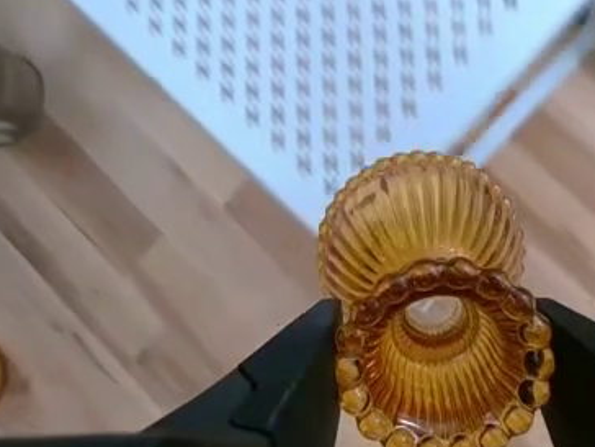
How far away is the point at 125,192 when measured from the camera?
0.428 metres

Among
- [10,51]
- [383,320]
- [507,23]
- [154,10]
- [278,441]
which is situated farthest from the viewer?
[10,51]

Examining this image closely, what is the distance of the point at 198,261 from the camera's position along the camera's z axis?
0.406 meters

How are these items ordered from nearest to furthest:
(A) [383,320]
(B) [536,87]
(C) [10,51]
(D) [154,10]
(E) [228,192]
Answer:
(A) [383,320], (D) [154,10], (B) [536,87], (E) [228,192], (C) [10,51]

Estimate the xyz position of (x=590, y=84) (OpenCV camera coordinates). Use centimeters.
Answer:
(20.7, -9.9, 34.7)

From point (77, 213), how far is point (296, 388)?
400 mm

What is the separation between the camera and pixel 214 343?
1.299ft

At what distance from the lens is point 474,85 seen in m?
0.216

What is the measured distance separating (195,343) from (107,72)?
0.219 meters

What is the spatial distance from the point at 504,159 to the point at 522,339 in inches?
11.79

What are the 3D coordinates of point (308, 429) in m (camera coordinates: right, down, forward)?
(0.002, 0.029, 0.076)

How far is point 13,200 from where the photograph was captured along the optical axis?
1.479ft

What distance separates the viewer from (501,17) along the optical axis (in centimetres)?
21.7

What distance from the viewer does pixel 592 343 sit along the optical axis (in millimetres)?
76

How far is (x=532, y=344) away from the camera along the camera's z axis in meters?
0.085

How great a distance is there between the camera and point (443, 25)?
0.223 meters

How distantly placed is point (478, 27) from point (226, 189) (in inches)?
9.23

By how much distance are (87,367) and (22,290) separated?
0.078 m

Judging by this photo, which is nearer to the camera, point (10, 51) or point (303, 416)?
point (303, 416)

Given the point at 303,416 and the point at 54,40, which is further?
the point at 54,40

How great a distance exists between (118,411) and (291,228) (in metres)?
0.181

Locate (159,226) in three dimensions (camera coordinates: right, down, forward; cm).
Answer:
(-9.9, 0.3, 41.7)

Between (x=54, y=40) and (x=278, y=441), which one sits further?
(x=54, y=40)
